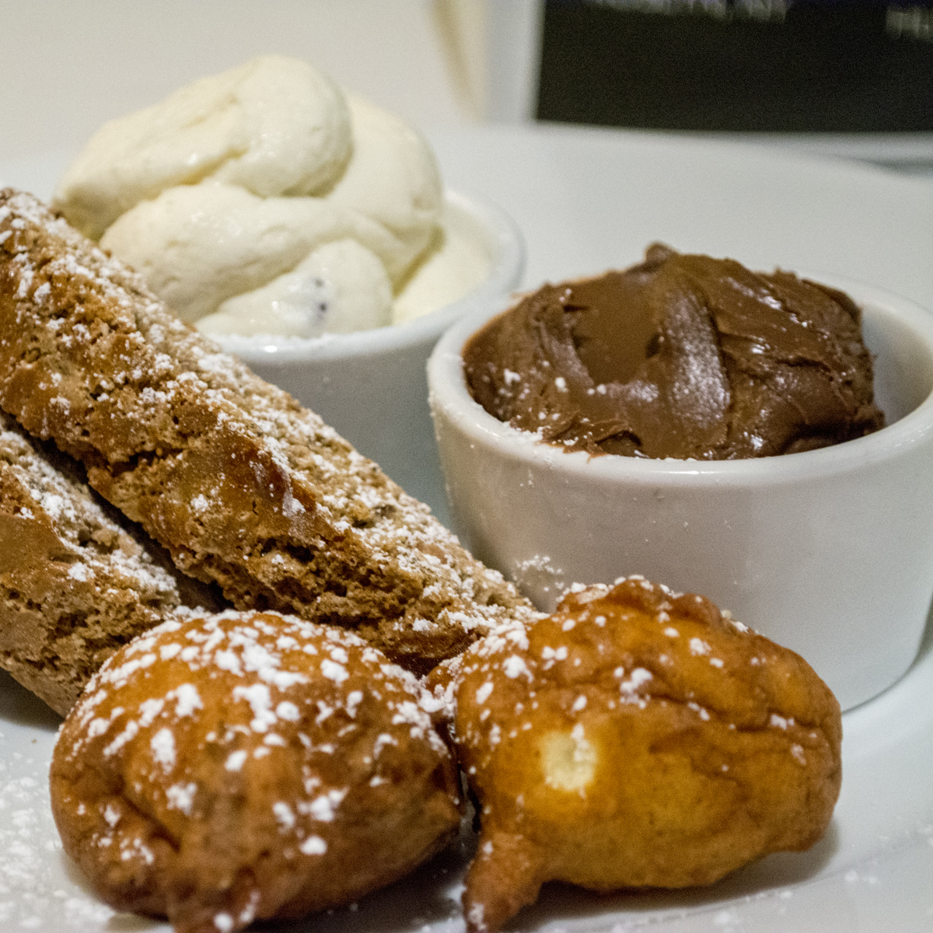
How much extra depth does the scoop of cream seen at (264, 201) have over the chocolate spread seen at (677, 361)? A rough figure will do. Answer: 41 millimetres
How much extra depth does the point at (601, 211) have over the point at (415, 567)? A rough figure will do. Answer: 150 millimetres
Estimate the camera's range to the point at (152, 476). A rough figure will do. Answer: 254 millimetres
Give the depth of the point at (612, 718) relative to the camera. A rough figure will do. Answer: 222 millimetres
